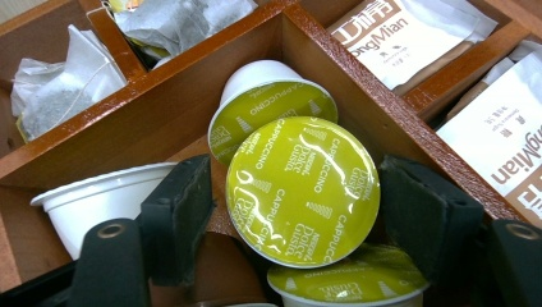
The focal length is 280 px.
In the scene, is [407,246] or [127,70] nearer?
[407,246]

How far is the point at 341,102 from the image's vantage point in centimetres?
10.7

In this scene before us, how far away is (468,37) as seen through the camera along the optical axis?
111 mm

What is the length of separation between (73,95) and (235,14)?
78 millimetres

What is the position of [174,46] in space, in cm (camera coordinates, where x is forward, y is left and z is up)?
(11.0, 3.8, 4.2)

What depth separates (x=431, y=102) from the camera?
91 millimetres

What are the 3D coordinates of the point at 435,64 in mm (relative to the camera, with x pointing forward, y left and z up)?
(111, -66, 36)

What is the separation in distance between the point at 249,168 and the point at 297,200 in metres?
0.02

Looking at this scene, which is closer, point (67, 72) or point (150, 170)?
point (150, 170)

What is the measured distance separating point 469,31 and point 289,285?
0.12m

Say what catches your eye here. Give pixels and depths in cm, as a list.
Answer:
- yellow-green cappuccino capsule [303,191]: 9.3 cm
- white cup [106,197]: 8.9 cm

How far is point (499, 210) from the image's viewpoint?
0.08 metres

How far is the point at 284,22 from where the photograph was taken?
11.0 cm

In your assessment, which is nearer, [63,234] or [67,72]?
[63,234]

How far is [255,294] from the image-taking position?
0.08m

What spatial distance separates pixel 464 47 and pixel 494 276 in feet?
0.31

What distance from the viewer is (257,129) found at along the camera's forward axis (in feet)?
0.34

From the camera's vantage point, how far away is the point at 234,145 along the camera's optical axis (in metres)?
0.11
